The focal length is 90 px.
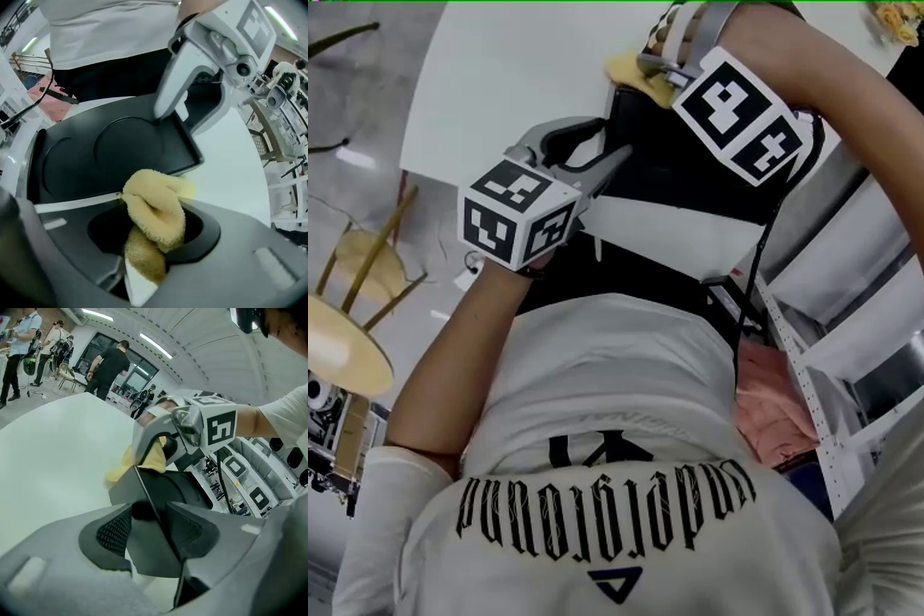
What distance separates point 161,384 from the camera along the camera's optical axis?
11.664ft

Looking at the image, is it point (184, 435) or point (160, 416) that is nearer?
point (160, 416)

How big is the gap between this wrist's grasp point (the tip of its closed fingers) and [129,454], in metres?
0.11

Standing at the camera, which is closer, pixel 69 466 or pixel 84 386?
pixel 69 466

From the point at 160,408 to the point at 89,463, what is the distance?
0.20 metres

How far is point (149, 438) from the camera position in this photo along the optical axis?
13.5 cm

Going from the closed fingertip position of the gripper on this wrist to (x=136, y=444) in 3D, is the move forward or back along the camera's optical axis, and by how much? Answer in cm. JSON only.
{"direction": "forward", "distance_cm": 3.0}

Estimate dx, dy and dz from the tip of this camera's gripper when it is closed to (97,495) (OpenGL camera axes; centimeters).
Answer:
(-11.1, -1.6, -4.4)

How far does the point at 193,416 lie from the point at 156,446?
0.228 feet

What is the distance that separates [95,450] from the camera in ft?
0.74

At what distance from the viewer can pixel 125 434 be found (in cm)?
42.1

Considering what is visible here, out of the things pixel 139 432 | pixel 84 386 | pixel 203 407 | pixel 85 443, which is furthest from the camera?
pixel 84 386

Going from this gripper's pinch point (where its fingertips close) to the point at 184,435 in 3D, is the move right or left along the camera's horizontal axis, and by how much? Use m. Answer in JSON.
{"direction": "right", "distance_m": 0.054}

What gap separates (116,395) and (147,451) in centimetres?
473.5

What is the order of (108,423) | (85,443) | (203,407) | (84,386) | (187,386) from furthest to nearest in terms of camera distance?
(187,386), (84,386), (108,423), (85,443), (203,407)

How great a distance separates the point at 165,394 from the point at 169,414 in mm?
4828

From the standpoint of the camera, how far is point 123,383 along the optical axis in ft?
10.94

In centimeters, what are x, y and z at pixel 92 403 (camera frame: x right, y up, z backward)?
(-34.5, 33.6, -39.5)

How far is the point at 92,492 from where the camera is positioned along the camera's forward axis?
0.15 metres

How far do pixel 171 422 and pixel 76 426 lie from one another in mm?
297

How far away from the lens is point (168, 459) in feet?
0.59

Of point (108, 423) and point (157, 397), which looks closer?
point (108, 423)

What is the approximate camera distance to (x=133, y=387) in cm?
353.3

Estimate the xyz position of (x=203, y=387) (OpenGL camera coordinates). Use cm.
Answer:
(188.2, 276.6, -261.8)

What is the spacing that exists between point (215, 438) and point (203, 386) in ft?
13.41

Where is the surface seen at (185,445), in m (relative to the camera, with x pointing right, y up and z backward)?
(0.059, 0.030, -0.164)

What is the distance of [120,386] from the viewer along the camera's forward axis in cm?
339.5
